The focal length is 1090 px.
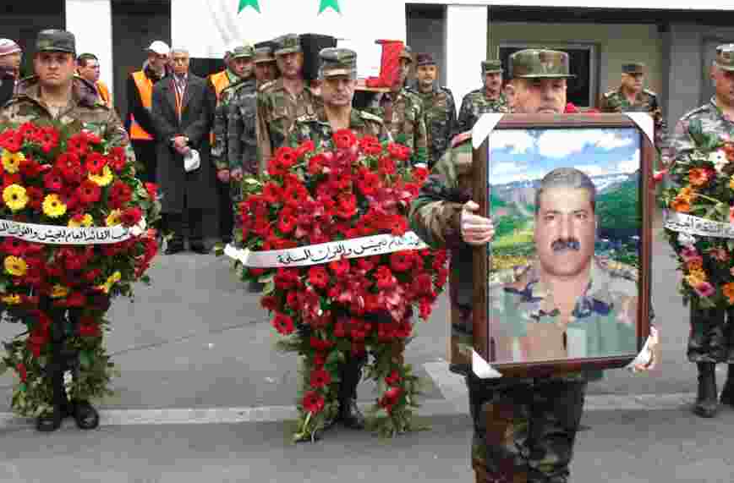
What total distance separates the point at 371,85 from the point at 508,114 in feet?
11.8

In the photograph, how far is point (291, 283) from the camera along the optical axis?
523cm

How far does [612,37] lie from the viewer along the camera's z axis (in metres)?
16.2

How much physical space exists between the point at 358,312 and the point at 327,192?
1.94 feet

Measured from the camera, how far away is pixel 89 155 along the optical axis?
5.37m

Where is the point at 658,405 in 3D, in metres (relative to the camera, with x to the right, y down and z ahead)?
(1.66, 0.93, 6.19)

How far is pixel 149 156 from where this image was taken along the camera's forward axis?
11.8 metres

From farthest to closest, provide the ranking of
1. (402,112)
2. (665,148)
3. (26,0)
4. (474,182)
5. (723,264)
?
1. (26,0)
2. (402,112)
3. (665,148)
4. (723,264)
5. (474,182)

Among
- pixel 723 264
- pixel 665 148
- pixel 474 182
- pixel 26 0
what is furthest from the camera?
pixel 26 0

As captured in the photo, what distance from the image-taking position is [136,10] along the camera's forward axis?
1502 cm

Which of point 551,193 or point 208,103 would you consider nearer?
point 551,193

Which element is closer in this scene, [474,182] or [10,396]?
[474,182]

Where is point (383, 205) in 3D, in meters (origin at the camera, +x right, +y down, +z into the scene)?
(0.08, -0.17, 5.25)

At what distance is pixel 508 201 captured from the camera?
11.5 ft

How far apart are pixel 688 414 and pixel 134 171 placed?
329 centimetres

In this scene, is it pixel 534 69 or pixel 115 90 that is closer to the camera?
pixel 534 69

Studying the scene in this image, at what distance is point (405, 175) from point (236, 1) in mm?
2135

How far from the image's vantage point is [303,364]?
5724 millimetres

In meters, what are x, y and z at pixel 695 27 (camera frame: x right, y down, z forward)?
(4.89, -3.18, 16.11)

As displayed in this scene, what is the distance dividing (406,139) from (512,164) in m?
6.46

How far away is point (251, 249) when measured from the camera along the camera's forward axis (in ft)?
17.7

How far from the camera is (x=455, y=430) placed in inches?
226

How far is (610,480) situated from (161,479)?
206cm
